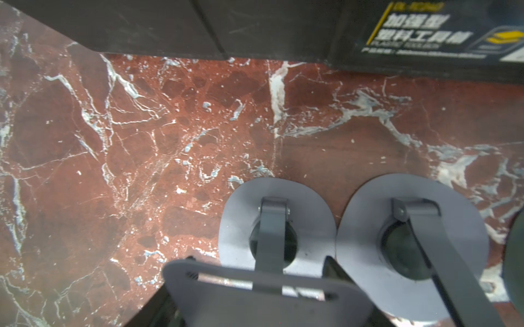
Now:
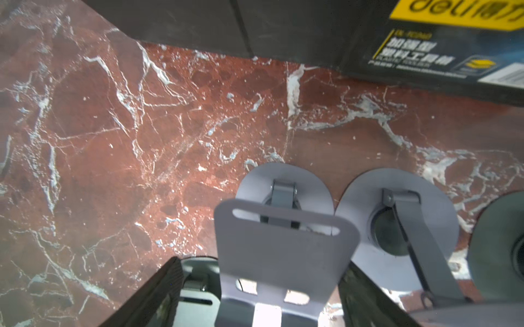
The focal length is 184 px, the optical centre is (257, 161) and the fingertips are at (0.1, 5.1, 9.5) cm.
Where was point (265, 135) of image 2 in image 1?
[249, 147]
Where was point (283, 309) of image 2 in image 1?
out of view
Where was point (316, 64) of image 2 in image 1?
[301, 60]
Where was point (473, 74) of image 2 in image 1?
[495, 52]
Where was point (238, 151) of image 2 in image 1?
[220, 168]
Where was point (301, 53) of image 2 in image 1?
[282, 47]
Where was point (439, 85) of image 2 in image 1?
[449, 70]
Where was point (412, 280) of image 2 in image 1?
[437, 307]
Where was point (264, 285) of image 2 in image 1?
out of view
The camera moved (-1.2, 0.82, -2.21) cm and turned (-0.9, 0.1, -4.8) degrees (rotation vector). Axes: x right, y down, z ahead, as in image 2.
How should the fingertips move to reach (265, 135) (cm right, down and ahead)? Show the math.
In image 1: (249, 147)
Lens distortion: small
Without the rotation = (249, 147) rotated by (0.9, -0.1, 4.8) degrees = (250, 143)
Parallax in x = 250 - 265 = -15 px
Pixels from centre = 250 - 257 = -7 px
Depth = (focal length * move right - pixels from centre * move ahead) / parallax = (184 * (-1.2) - (-7) * (-2.21)) / (-15) = (-220.8 - 15.47) / (-15) = -236.27 / (-15) = 15.8 cm
Right of the camera: about 0.7 cm
Down from the camera: about -2.0 cm
From the fingertips = (right, down, depth) - fingertips = (0.7, -2.0, 15.8) - (0.1, 5.1, 9.5) = (0.6, -7.1, 6.3) cm
Between the fingers? no
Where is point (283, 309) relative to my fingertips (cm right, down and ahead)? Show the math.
In image 1: out of view, so can't triangulate
Depth by eye: about 10.6 cm
Right of the camera: about 1.5 cm
Down from the camera: about 8.0 cm
From the fingertips = (right, down, depth) - fingertips = (1.5, 8.0, 10.6) - (0.1, 5.1, 9.5) = (1.4, 2.9, 1.1) cm
Between the fingers? no
